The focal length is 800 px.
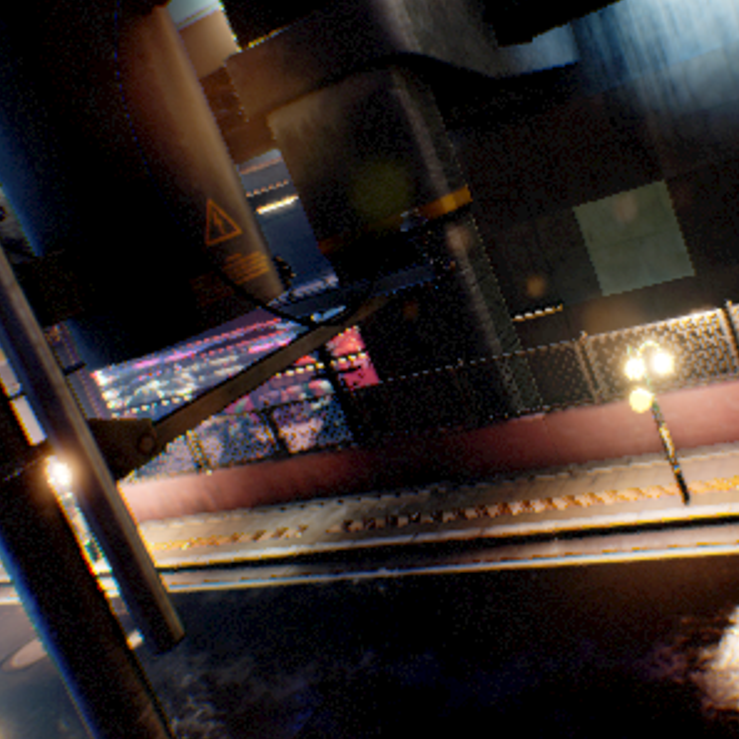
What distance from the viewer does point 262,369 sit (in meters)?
3.59

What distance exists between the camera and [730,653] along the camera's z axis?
860cm

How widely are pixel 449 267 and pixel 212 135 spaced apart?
5.48 feet

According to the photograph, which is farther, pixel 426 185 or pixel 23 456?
pixel 426 185

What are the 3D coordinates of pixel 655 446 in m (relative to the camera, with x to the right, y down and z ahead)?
(4.81, 1.27, 12.97)

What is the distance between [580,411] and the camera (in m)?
13.5

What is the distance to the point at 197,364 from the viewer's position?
37.8 m

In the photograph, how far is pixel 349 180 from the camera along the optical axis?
16.1 m

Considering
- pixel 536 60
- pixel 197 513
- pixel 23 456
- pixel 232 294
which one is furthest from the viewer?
pixel 197 513

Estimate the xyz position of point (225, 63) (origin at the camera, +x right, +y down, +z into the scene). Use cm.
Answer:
(-293, -642, 1660)

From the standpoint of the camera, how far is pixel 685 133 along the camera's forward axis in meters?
20.8

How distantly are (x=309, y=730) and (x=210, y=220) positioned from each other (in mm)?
9349

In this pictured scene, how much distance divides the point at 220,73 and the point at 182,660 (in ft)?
42.0

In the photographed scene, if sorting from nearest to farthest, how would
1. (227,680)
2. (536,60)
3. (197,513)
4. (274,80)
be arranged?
1. (227,680)
2. (274,80)
3. (536,60)
4. (197,513)

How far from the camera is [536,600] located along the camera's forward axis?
1118 cm

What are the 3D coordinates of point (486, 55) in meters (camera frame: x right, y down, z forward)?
(2.60, -6.97, 16.77)

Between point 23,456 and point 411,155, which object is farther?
point 411,155

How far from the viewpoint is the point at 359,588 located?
1382 cm

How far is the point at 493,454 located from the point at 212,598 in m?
5.81

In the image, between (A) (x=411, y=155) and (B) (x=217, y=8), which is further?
(B) (x=217, y=8)

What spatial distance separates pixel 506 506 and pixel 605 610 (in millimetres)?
3578

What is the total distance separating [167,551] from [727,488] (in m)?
12.3

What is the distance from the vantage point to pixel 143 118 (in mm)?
2880
